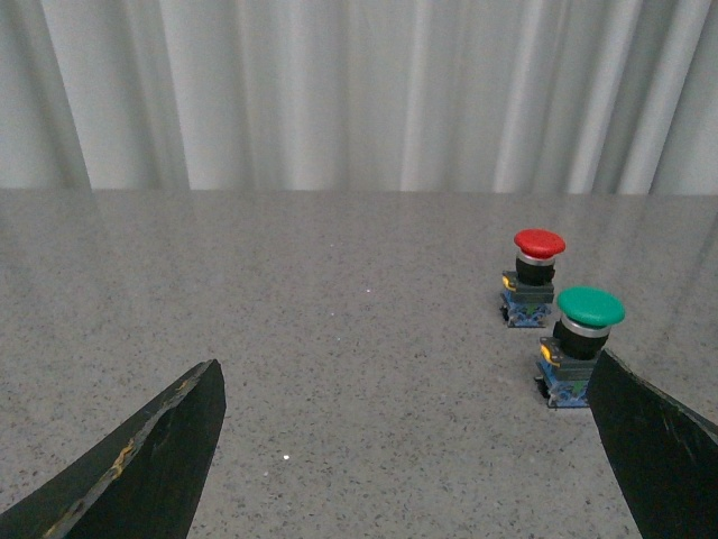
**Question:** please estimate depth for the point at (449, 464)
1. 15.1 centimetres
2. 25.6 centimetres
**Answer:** 2. 25.6 centimetres

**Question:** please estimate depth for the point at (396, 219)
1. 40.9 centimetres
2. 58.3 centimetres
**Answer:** 2. 58.3 centimetres

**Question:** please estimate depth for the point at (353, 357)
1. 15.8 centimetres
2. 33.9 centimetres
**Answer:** 2. 33.9 centimetres

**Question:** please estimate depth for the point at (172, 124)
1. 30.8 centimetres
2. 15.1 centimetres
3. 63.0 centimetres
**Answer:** 3. 63.0 centimetres

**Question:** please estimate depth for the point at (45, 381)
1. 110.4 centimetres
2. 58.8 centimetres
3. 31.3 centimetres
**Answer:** 3. 31.3 centimetres

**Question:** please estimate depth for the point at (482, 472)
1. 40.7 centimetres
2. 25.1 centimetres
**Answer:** 2. 25.1 centimetres

